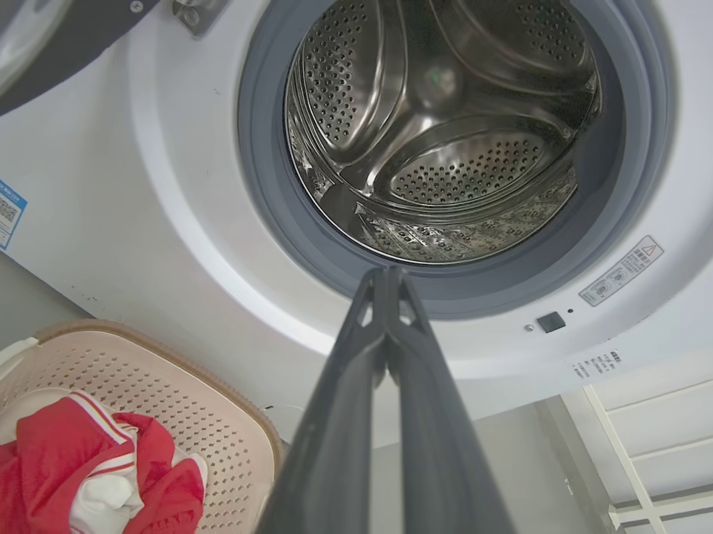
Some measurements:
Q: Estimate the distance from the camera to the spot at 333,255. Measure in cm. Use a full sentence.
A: From where the picture was taken, the spot at 333,255 is about 39.5 cm away.
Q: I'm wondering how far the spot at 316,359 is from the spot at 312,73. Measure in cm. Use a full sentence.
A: As the crow flies, the spot at 312,73 to the spot at 316,359 is 50.3 cm.
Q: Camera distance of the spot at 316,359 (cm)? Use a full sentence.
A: Measured from the camera, the spot at 316,359 is 44.5 cm away.
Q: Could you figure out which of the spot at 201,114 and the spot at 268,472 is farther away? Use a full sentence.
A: Comparing the spot at 201,114 with the spot at 268,472, the object at greater depth is the spot at 268,472.
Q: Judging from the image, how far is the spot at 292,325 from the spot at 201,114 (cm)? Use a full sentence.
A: The spot at 201,114 lies at a distance from the spot at 292,325 of about 23.8 cm.
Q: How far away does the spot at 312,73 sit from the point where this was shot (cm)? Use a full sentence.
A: The estimated depth of the spot at 312,73 from the camera is 65.1 cm.
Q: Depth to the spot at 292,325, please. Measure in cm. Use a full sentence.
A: From the lens, the spot at 292,325 is about 43.5 cm away.
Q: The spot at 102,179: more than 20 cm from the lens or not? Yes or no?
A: yes
